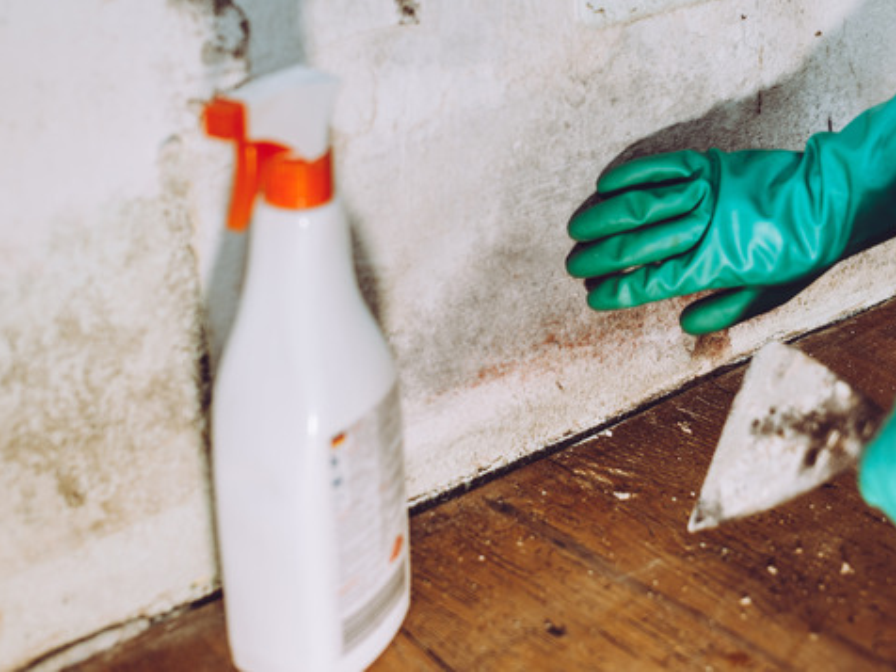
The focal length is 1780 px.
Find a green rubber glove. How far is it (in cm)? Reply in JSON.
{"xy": [800, 194], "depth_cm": 102.7}
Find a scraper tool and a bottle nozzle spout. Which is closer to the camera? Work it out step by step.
Scraper tool: pixel (806, 433), depth ≈ 90.9 cm
Bottle nozzle spout: pixel (275, 157), depth ≈ 78.5 cm
Compare the depths: 78.5 < 90.9
Closer: bottle nozzle spout
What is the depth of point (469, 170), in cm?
95.3
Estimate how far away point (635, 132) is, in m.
1.03
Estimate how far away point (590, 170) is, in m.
1.01
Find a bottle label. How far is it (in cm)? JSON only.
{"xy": [369, 520], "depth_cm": 84.2}
